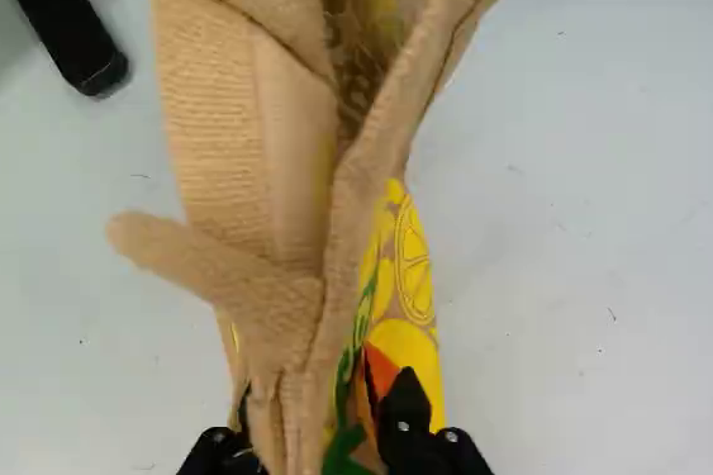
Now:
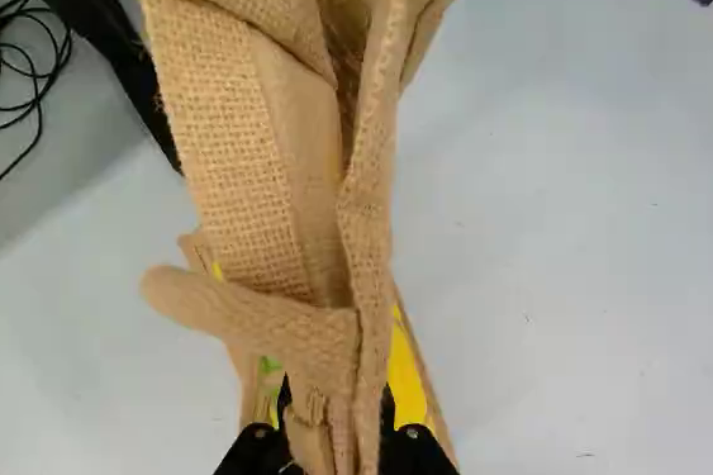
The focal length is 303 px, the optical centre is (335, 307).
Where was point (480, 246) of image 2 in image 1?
[544, 205]
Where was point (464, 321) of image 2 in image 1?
[518, 320]
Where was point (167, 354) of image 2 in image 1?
[69, 369]
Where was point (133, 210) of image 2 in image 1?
[17, 153]
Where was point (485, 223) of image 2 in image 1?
[552, 170]
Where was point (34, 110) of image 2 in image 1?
out of view
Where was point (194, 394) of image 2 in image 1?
[110, 430]
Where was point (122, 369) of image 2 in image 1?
[6, 390]
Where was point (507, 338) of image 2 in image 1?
[581, 347]
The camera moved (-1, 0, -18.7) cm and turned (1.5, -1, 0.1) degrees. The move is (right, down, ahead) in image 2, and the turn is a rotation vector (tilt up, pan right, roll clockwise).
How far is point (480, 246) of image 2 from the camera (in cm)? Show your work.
Match in image 1: (544, 205)
Lens distortion: small
Without the rotation = (544, 205) rotated by (-1.5, 1, -0.1) degrees = (550, 212)
Parallax in x = 550 - 480 = 70 px
Pixels from centre = 550 - 335 = 215 px
Depth = (focal length × move right - pixels from centre × move ahead) / parallax = (303 × (-1) - 215 × (-18.7)) / 70 = (-303 - (-4020.5)) / 70 = 3717.5 / 70 = 53.1 cm
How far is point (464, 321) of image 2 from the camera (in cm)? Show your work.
Match in image 1: (518, 320)
Lens distortion: small
Without the rotation = (518, 320) rotated by (-1.5, 1, -0.1) degrees = (526, 328)
Parallax in x = 526 - 464 = 62 px
Pixels from centre = 526 - 335 = 191 px
Depth = (focal length × move right - pixels from centre × move ahead) / parallax = (303 × (-1) - 191 × (-18.7)) / 62 = (-303 - (-3571.7)) / 62 = 3268.7 / 62 = 52.7 cm
